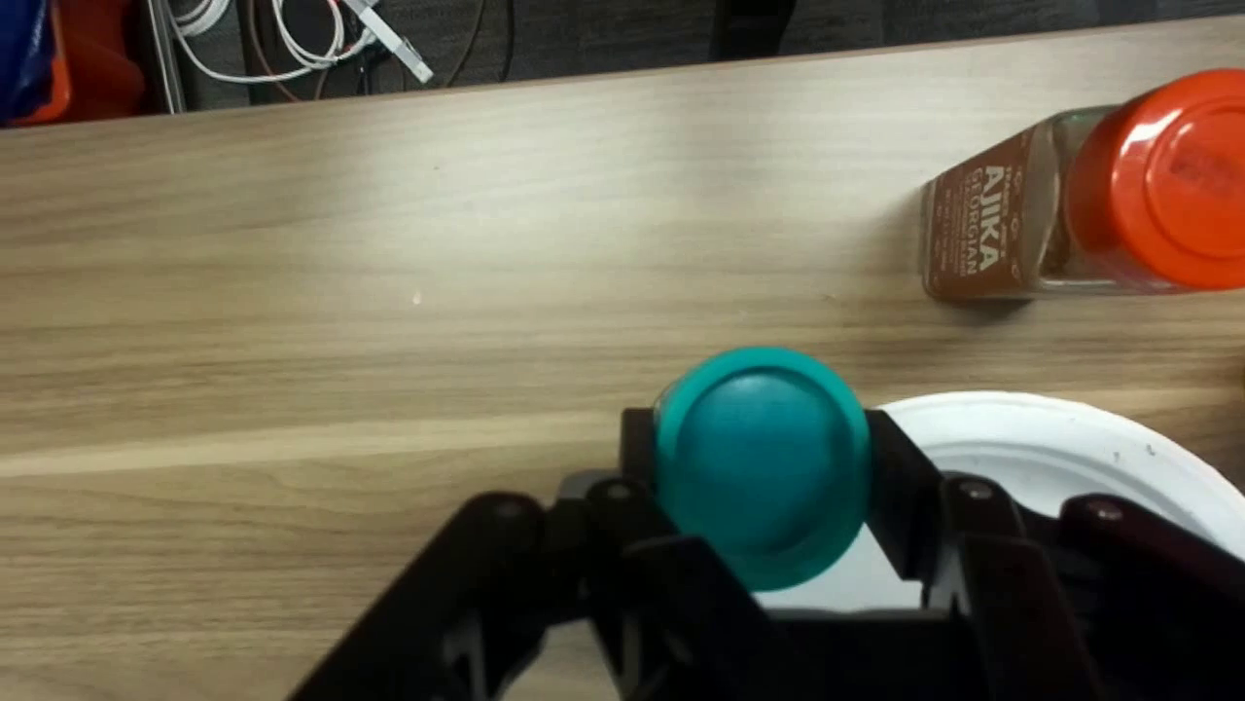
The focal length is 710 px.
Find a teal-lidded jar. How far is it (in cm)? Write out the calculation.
Location: (763, 475)
Opposite edges: (763, 348), (763, 590)
Size in pixels = 590 − 348 = 242 px
Real size ≈ 5.1 cm
Depth = focal length × real size ÷ size in pixels = 710 × 5.1 ÷ 242 = 15.0 cm
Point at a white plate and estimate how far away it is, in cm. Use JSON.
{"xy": [1056, 449], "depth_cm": 21.3}
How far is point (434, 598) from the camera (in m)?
0.10
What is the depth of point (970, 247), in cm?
20.7
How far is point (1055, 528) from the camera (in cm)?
12.1
